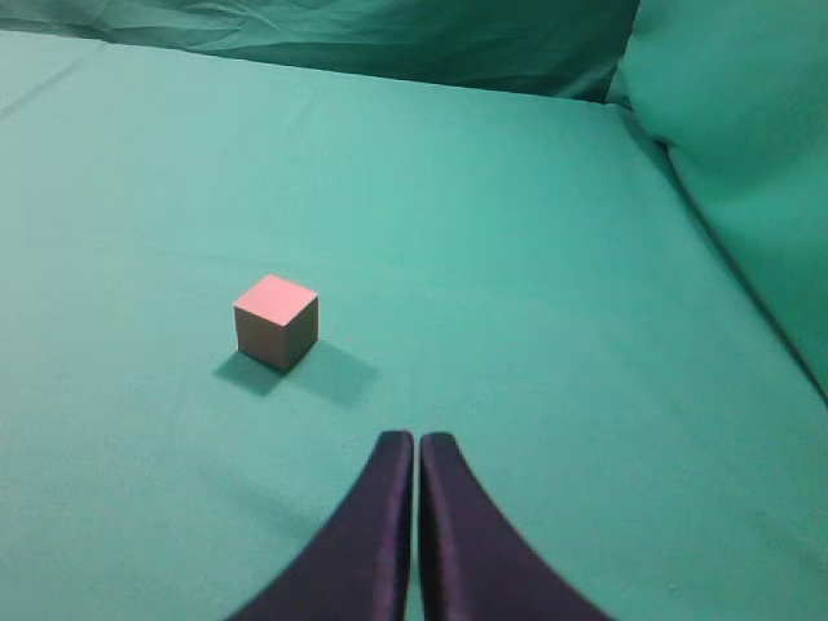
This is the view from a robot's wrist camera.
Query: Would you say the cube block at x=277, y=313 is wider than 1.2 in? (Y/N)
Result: Y
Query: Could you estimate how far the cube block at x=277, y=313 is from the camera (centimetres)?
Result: 29.7
